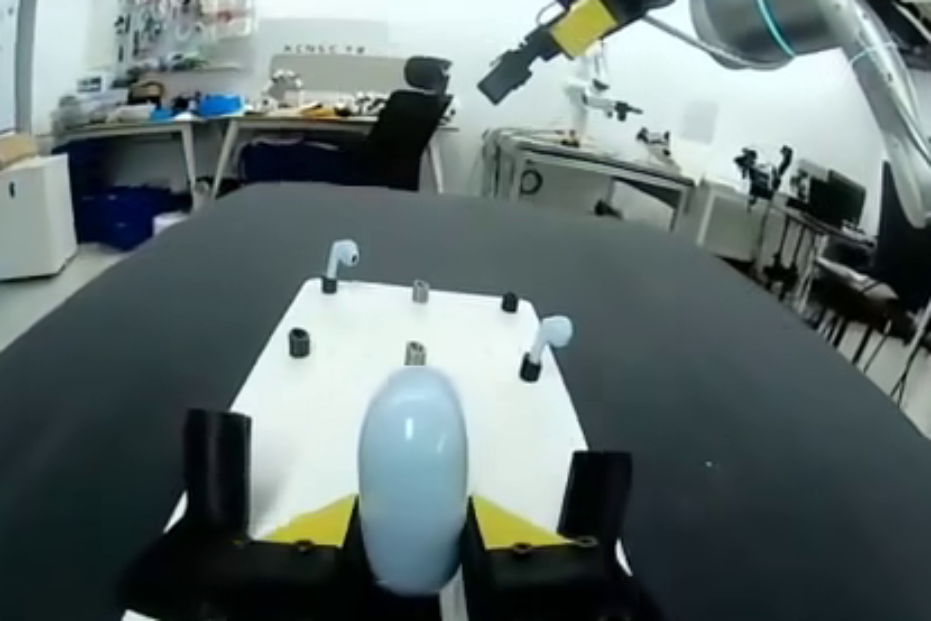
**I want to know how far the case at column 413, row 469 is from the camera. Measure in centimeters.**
It's 9.2 cm away.

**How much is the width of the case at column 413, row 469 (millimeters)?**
About 23 mm, judging by the image.

